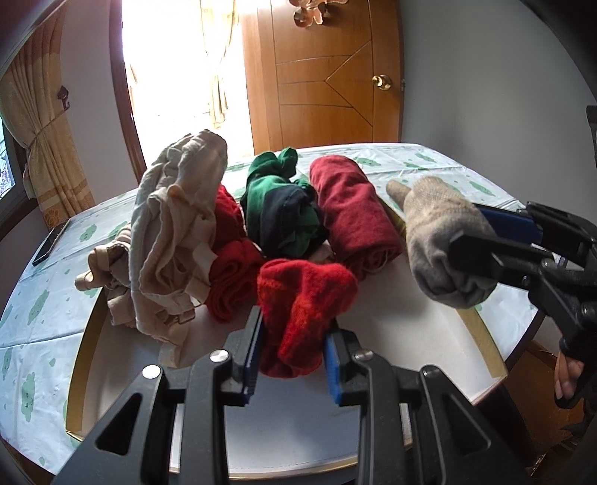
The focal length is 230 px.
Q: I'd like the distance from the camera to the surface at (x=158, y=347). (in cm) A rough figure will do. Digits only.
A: 15
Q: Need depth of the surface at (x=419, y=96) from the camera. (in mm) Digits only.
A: 603
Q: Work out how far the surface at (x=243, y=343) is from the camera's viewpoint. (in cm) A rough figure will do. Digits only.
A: 8
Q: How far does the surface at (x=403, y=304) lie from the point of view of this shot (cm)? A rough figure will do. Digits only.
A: 17
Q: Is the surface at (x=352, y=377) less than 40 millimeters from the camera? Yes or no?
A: No
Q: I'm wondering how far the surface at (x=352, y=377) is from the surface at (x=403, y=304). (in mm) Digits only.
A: 118
